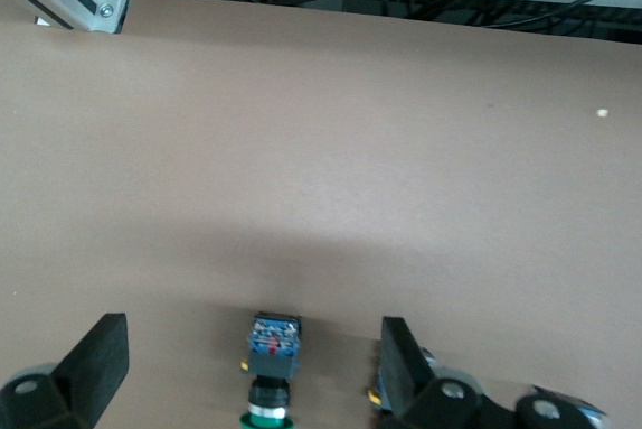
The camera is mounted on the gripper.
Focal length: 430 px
fingertips to the button near (270, 374) (inches) = 6.2
